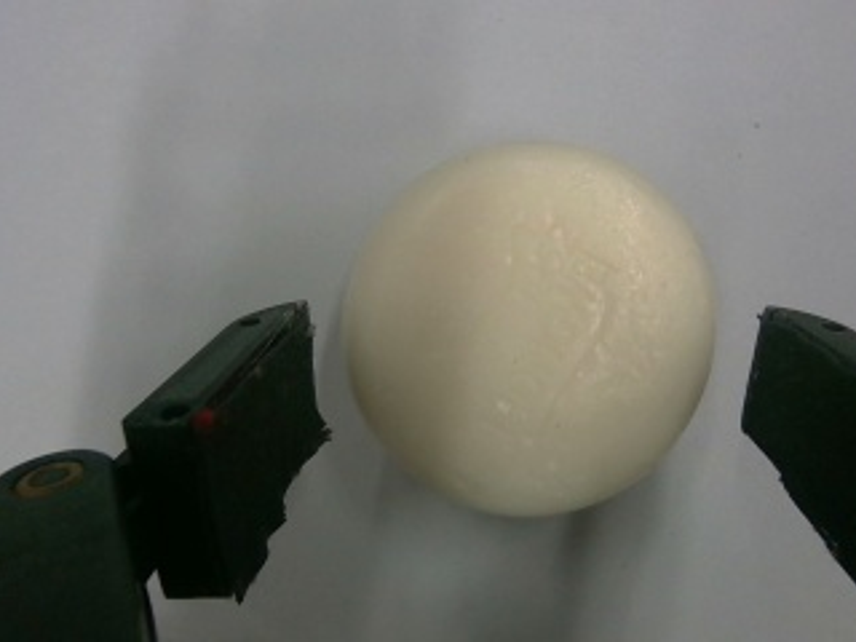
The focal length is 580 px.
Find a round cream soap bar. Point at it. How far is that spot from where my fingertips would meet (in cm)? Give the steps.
Where the fingertips would meet: pixel (528, 359), depth ≈ 11.4 cm
Round cream soap bar: pixel (528, 325), depth ≈ 9.4 cm
Ahead = object depth - fingertip depth = 9.4 - 11.4 = -2.0 cm
Right of the fingertips ≈ -0.2 cm
Down from the fingertips ≈ -0.7 cm
Total distance = √(ahead² + right² + down²) = √((-2.0)² + (-0.2)² + (-0.7)²) = 2.1 cm
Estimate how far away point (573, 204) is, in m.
0.094
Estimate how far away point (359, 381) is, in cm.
9.8
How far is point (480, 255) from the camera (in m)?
0.094
